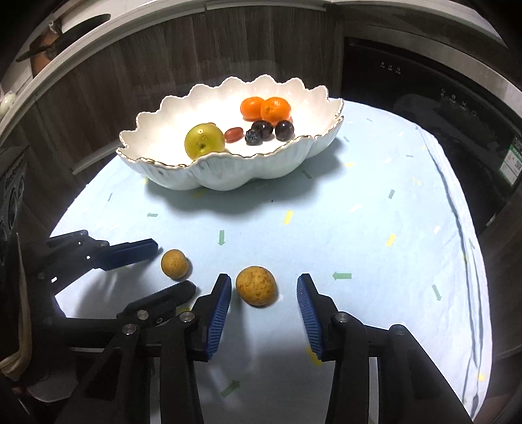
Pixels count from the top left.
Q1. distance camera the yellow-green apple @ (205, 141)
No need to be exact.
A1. 20 centimetres

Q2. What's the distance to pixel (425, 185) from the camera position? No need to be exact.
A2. 19 centimetres

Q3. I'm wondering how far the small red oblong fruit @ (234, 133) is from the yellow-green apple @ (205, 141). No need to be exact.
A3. 7 centimetres

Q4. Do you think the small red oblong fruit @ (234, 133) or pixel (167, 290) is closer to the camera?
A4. Pixel (167, 290)

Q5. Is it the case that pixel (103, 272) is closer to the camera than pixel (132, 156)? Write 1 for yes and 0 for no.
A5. 1

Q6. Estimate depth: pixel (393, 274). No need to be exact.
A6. 13 centimetres

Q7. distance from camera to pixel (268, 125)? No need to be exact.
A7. 24 centimetres

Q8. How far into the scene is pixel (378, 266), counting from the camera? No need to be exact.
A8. 14 centimetres

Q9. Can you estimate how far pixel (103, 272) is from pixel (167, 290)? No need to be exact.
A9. 11 centimetres

